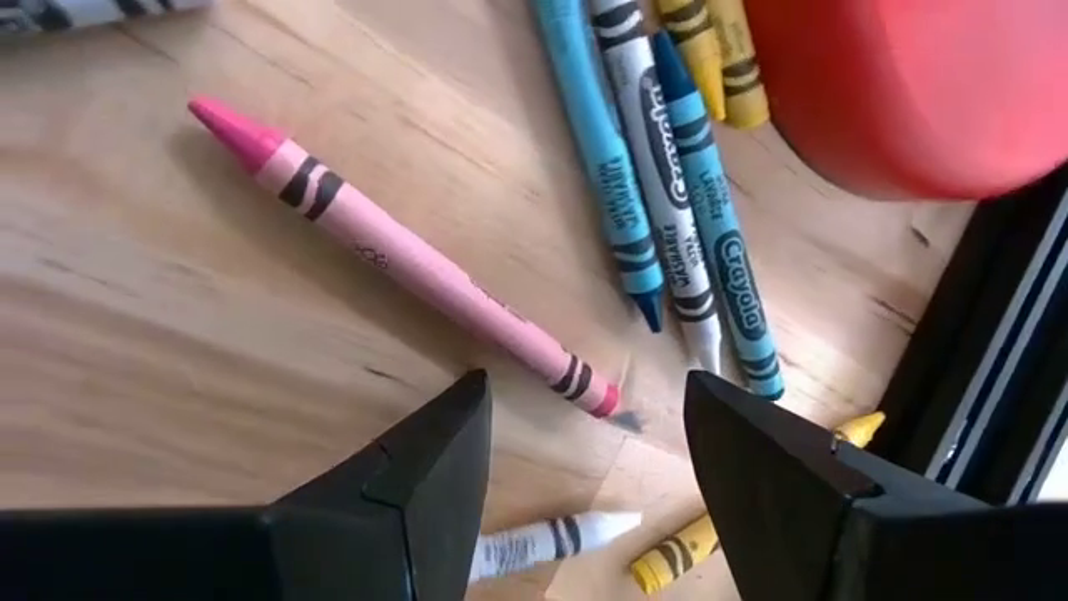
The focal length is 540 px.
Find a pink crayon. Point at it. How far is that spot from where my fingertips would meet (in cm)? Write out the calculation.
Where the fingertips would meet: at (597, 391), depth: about 10.9 cm
Pink crayon: at (279, 164), depth: about 8.1 cm
Ahead = object depth - fingertip depth = 8.1 - 10.9 = -2.8 cm
Right of the fingertips: about -5.1 cm
Down from the fingertips: about -3.9 cm
Straight-line distance = sqrt(ahead^2 + right^2 + down^2) = sqrt((-2.8)^2 + (-5.1)^2 + (-3.9)^2) = 7.0 cm
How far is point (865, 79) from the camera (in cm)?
10.9
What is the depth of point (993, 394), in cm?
16.3
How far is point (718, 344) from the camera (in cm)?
12.7
